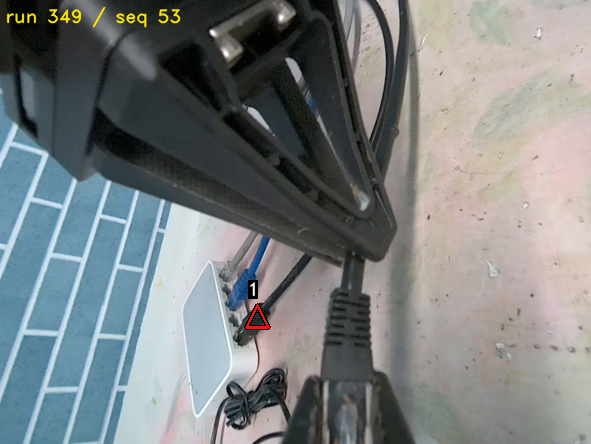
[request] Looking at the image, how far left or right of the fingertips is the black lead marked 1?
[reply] 2.4 inches to the left or so.
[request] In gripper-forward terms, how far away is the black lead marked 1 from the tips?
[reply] Close to 5.4 inches.
